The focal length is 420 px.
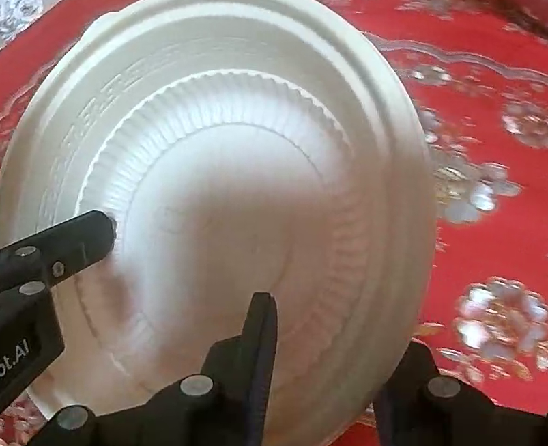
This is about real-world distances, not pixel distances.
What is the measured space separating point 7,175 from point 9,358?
0.09m

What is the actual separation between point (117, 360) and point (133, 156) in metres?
0.08

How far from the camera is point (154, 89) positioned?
146 mm

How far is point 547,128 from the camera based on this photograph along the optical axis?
0.776 ft

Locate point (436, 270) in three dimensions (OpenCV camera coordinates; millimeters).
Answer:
(81, 25, 201)

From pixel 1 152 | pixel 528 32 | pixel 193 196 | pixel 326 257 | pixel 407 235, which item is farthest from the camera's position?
pixel 1 152

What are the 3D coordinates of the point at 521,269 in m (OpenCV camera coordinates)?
(0.127, 0.026, 0.190)

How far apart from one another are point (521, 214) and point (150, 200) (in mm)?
193

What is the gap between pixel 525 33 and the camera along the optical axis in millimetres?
298

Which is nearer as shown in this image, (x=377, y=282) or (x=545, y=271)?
(x=377, y=282)

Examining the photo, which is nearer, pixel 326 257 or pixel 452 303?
pixel 326 257

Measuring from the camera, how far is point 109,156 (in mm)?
156

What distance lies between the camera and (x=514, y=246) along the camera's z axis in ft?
0.65

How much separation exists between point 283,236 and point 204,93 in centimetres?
5.8

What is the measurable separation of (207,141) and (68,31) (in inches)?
16.89

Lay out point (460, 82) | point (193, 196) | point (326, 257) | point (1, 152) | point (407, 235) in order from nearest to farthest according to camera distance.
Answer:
point (407, 235)
point (326, 257)
point (193, 196)
point (460, 82)
point (1, 152)

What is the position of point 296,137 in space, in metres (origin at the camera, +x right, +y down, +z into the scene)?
(0.007, -0.028, 0.136)

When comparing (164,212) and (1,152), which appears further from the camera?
(1,152)

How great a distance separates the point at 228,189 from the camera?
150 millimetres

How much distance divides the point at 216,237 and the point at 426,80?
212mm

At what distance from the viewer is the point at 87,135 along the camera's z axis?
0.15m

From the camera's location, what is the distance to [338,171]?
4.92 inches

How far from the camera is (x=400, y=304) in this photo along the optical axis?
0.09 metres
